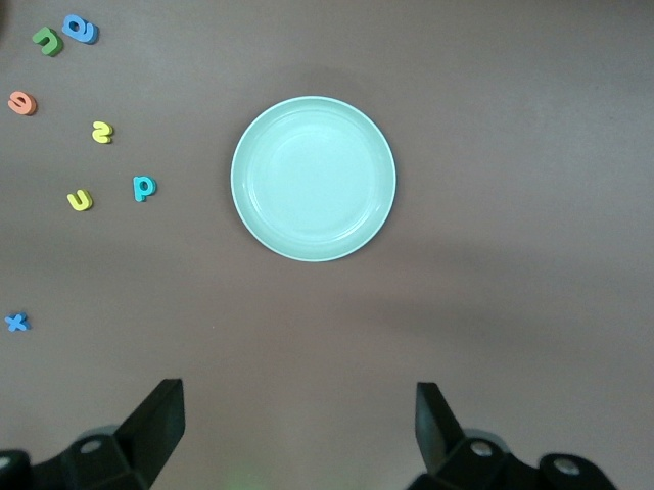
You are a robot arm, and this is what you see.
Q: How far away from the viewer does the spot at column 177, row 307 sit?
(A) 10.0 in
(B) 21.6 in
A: (B) 21.6 in
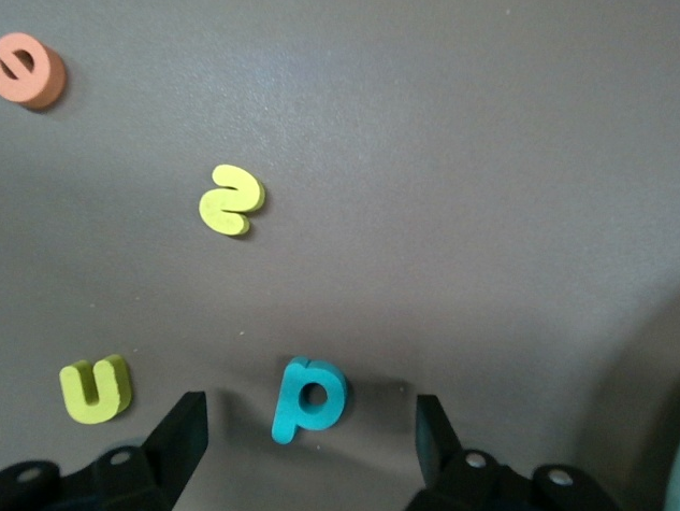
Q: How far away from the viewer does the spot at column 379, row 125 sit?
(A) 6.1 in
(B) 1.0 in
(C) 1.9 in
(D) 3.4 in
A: (A) 6.1 in
